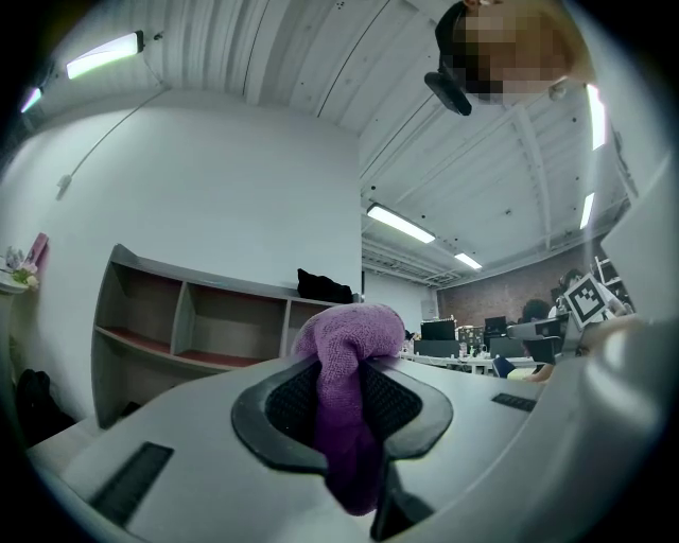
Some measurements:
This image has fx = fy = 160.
1. What depth would a depth sensor at the camera report for the cloth at [345, 397]?
1. 0.08 m
2. 0.16 m
3. 0.58 m
4. 0.30 m
1.
2. Is pixel [412, 298] in excess of 4 m from the lens?
1. No
2. Yes
2.
3. How far back from the lens is pixel [460, 157]?
1. 1.32 m
2. 10.85 m
3. 2.66 m
4. 5.37 m
1.
4. Checking: how far is pixel [444, 274] from my camera right now?
1. 4.18 m
2. 5.97 m
1.
5. Out of the black bag at [324, 285] and pixel [398, 232], which one is the farther away?
1. pixel [398, 232]
2. the black bag at [324, 285]
1.
6. Does pixel [289, 309] appear deeper in the image than pixel [376, 128]?
1. No
2. Yes
1.
7. Less than 0.6 m from the camera: is that where pixel [422, 130] is?
1. No
2. Yes
1.
8. how far away is the black bag at [324, 285] from pixel [412, 298]
1. 4.94 m
2. 2.33 m
1.
